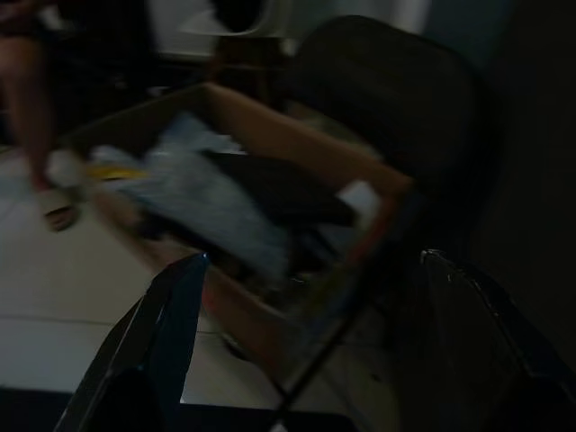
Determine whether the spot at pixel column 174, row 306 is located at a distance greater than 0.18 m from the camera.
no
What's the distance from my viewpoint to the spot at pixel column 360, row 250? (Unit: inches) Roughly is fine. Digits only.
19
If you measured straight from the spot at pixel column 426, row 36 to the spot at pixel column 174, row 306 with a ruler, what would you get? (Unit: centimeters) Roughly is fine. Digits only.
65
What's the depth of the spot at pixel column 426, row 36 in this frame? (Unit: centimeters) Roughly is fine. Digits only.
60
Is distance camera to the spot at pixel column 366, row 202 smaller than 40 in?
yes
